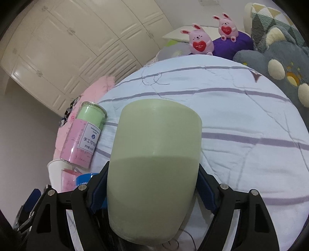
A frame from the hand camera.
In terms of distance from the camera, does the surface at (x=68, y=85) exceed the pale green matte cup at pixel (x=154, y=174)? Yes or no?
yes
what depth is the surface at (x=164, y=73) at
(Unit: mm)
roughly 222 millimetres
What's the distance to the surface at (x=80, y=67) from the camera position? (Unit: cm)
roughly 128.4 centimetres
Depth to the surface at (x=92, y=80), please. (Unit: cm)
roughly 149.6 centimetres
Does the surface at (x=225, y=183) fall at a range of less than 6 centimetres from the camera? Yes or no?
no
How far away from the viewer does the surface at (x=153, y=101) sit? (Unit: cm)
roughly 8.6 centimetres
